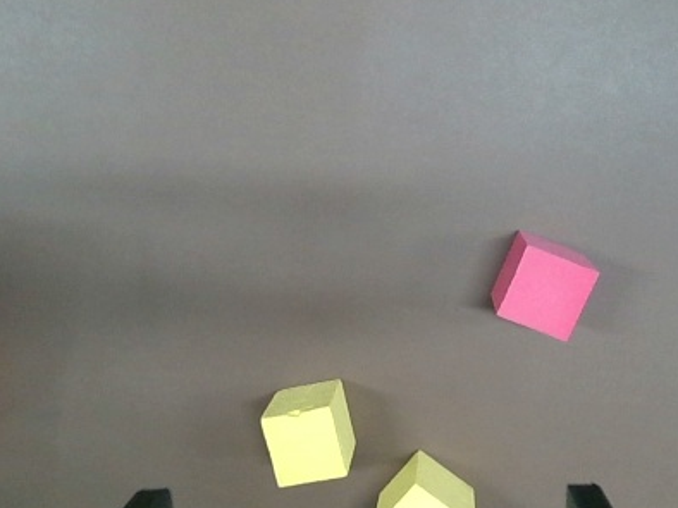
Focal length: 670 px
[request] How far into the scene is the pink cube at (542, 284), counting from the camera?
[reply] 49.8 centimetres
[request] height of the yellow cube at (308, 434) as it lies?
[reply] 6.0 centimetres
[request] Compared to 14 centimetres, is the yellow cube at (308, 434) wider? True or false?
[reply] False
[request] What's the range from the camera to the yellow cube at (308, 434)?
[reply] 53.4 centimetres
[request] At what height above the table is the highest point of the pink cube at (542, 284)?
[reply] 6.0 centimetres
